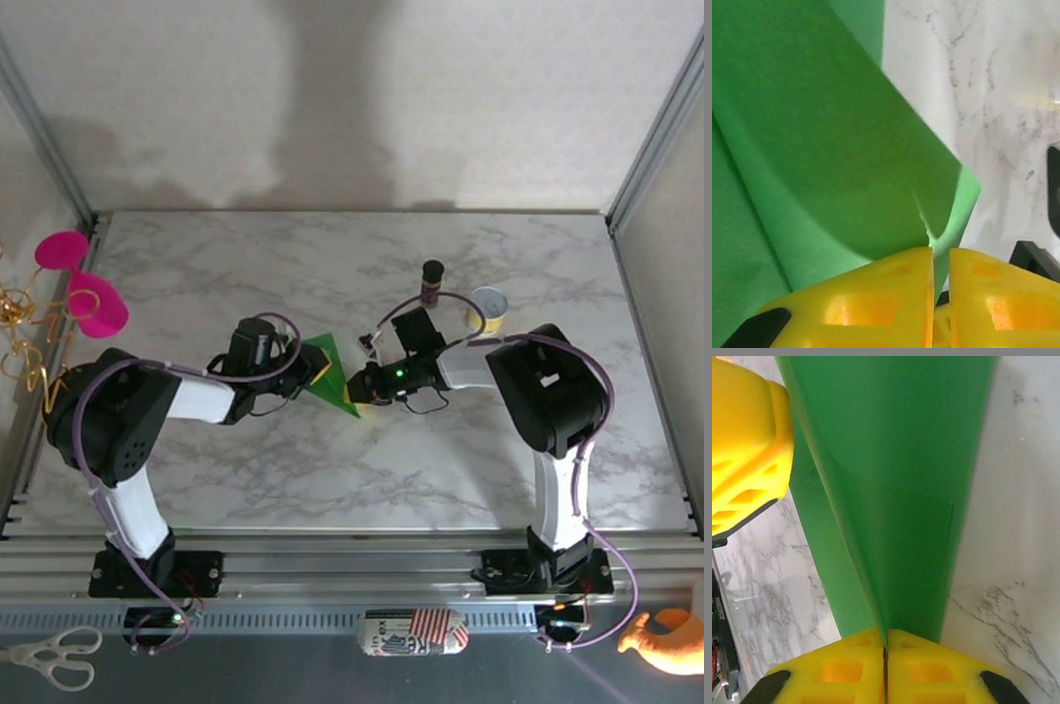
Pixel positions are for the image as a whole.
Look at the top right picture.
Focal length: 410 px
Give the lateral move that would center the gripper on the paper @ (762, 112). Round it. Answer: From here, 3 cm to the left.
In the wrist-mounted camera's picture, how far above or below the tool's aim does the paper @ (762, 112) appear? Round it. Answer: 4 cm up.
